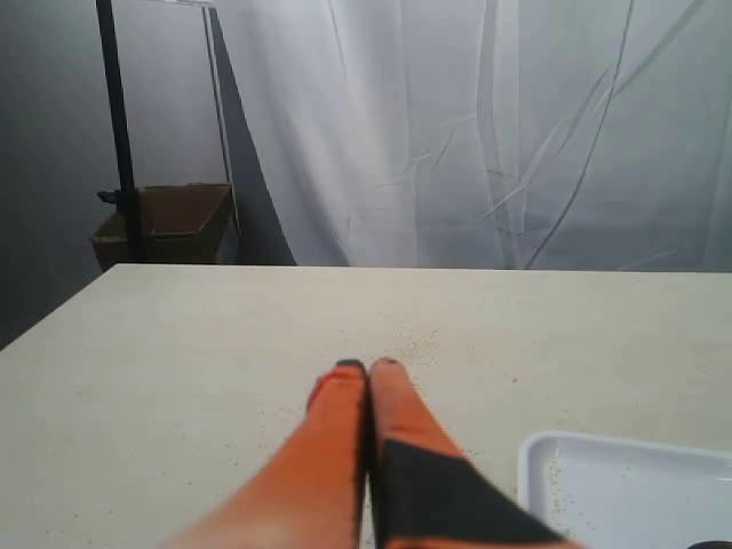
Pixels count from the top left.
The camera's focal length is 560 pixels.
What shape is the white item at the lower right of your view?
It looks rectangular with rounded corners and a raised rim.
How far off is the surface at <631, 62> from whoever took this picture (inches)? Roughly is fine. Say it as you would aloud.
Twenty-eight inches.
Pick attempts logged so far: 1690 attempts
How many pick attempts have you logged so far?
I have logged 1690 pick attempts so far.
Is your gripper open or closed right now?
It looks closed.
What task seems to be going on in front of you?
It looks like a tabletop handling task, but exactly what is being done isn't clear from this view.
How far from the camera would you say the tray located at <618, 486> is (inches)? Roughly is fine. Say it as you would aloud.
Fifteen inches.
